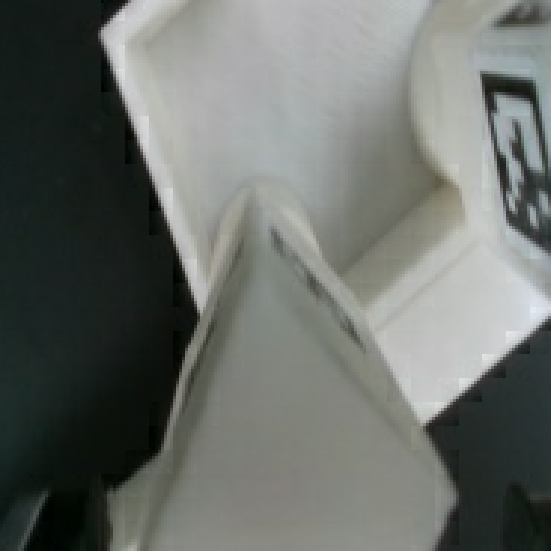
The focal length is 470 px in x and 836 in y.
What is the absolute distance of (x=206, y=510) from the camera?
60mm

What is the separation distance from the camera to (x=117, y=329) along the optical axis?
15.1cm

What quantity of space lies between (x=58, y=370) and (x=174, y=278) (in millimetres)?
41

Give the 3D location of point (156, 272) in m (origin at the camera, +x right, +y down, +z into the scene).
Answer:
(-0.038, -0.001, 0.149)

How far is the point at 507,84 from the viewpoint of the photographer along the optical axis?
8.9 centimetres

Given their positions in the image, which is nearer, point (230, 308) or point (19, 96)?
point (230, 308)

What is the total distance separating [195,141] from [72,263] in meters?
0.04

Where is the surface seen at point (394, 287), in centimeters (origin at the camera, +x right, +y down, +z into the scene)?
(3.3, 0.2, 12.9)

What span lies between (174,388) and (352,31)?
0.09 m

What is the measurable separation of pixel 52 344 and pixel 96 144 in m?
0.04

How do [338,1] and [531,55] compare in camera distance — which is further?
[338,1]

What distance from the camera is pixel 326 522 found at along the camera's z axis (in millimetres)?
61

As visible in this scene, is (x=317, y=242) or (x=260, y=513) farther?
(x=317, y=242)

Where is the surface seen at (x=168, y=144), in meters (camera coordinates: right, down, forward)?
(-0.030, -0.020, 0.130)

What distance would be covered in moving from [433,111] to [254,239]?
7.9cm

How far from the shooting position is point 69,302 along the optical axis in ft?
0.49

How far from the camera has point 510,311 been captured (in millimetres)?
130

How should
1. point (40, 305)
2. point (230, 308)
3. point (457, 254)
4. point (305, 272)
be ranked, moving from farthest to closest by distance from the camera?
point (40, 305)
point (457, 254)
point (305, 272)
point (230, 308)

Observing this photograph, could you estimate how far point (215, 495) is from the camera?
60 mm

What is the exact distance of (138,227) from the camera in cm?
14.7

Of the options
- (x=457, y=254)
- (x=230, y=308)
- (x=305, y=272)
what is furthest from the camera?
(x=457, y=254)

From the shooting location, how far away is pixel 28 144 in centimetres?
14.2

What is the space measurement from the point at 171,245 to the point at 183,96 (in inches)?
1.04
